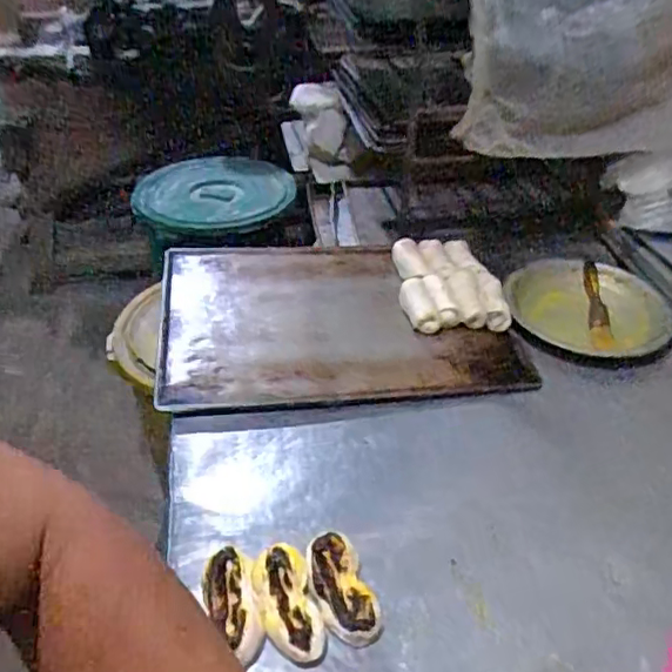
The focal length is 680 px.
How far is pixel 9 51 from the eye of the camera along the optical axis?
224.6 centimetres

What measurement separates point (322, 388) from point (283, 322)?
149mm

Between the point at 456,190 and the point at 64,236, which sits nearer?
the point at 456,190

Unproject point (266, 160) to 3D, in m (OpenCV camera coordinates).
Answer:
(-0.191, -0.481, 1.859)

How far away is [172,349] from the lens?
0.841m

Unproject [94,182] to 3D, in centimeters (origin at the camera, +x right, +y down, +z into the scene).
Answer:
(-76.7, -48.7, 215.8)

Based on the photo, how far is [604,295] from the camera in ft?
3.129

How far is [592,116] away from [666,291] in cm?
26.4

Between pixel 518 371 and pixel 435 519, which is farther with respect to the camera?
pixel 518 371

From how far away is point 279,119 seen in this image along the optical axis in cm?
168.9

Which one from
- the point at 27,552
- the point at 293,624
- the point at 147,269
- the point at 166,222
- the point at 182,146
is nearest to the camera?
the point at 27,552

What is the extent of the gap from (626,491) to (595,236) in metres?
0.433

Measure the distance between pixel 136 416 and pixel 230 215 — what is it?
740 mm

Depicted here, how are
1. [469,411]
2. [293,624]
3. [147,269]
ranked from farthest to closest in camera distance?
[147,269] > [469,411] > [293,624]

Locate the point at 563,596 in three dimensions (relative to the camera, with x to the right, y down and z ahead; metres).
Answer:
(0.206, 0.236, 0.617)

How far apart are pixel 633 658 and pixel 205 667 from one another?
0.392 metres

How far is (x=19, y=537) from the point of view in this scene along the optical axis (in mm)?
313

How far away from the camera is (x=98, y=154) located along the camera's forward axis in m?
2.067

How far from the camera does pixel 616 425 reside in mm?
779

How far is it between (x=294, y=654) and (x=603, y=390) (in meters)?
0.495

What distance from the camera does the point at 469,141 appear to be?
0.913 m

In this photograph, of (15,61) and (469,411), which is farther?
(15,61)

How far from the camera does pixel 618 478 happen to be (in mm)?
729
